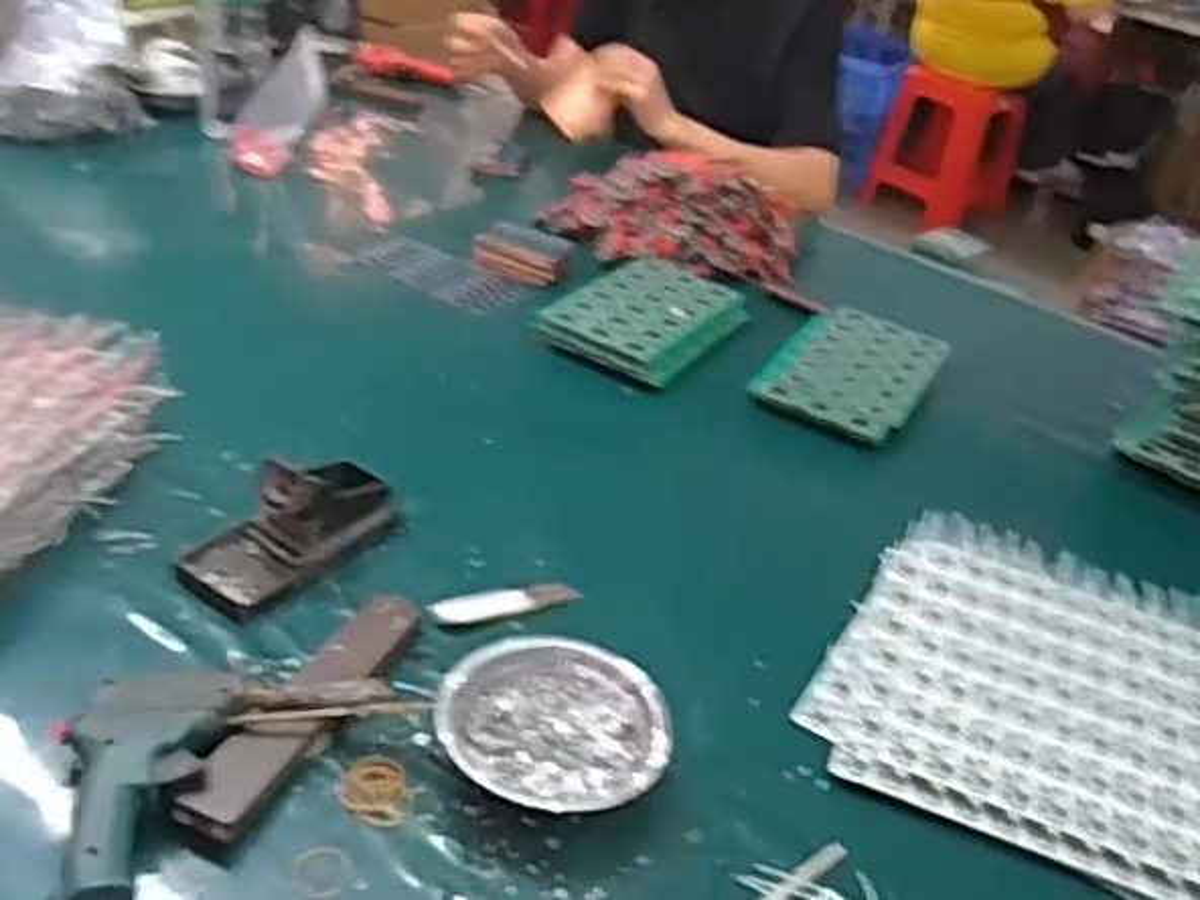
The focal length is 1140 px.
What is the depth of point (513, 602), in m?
0.78
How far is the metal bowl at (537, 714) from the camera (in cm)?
66.5
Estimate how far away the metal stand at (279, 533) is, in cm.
78.6
